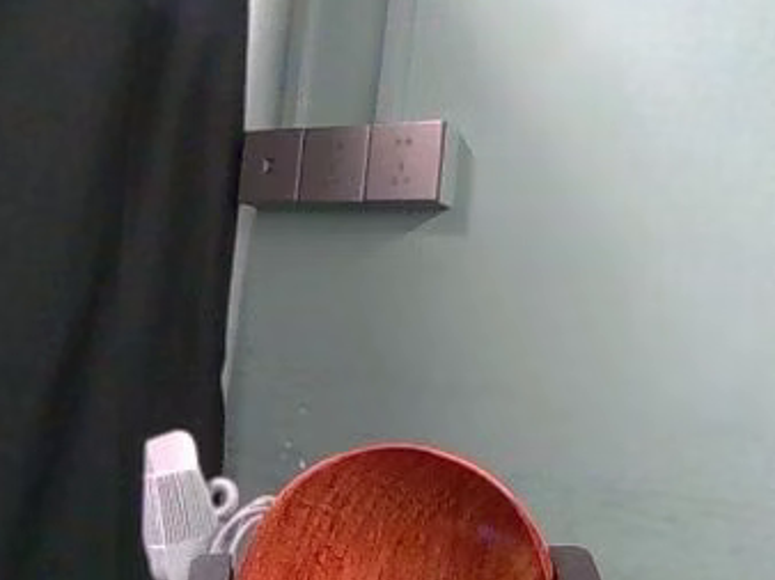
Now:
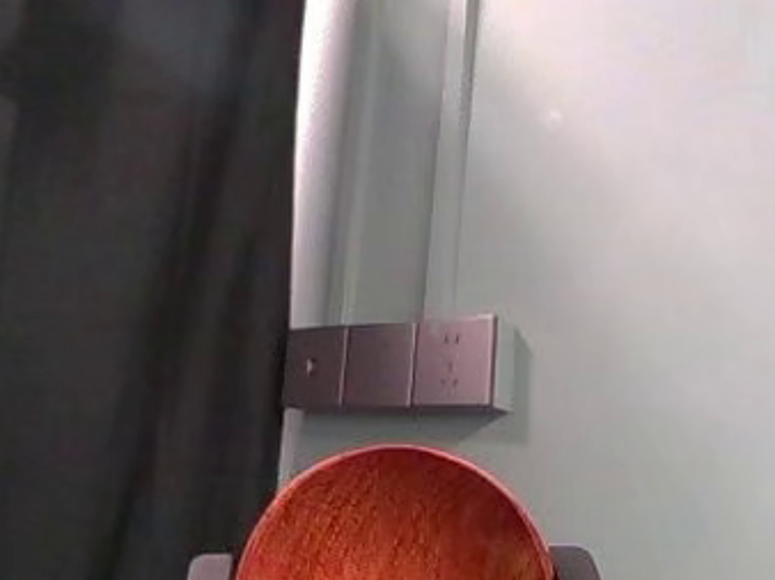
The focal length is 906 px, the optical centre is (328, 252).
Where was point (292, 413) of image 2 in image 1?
[246, 210]
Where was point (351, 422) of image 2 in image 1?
[305, 217]
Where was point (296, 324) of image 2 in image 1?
[253, 125]
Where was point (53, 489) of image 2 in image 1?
[32, 272]
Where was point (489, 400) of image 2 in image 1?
[435, 197]
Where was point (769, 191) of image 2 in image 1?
[694, 15]
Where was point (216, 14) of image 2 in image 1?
out of view
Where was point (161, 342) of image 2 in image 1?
[127, 140]
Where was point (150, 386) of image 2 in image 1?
[117, 180]
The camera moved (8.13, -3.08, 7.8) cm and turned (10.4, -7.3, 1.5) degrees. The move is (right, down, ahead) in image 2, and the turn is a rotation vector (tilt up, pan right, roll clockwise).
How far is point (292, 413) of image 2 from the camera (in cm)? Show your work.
In image 1: (246, 210)
Lens distortion: small
Without the rotation = (246, 210) rotated by (-10.4, 7.3, -1.5) degrees = (363, 376)
Disparity in x = 363 - 292 = 71 px
Pixels from centre = 363 - 328 = 35 px
Depth = (focal length * move right - pixels from centre * move ahead) / disparity = (906 * 8.13 - 35 * 7.8) / 71 = (7365.78 - 273) / 71 = 7092.78 / 71 = 99.9 cm
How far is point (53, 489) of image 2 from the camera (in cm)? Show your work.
In image 1: (32, 272)
Lens distortion: small
Without the rotation = (32, 272) rotated by (-10.4, 7.3, -1.5) degrees = (153, 442)
Disparity in x = 153 - 53 = 100 px
Pixels from centre = 153 - 328 = -175 px
Depth = (focal length * move right - pixels from centre * move ahead) / disparity = (906 * 8.13 - (-175) * 7.8) / 100 = (7365.78 - (-1365)) / 100 = 8730.78 / 100 = 87.3 cm
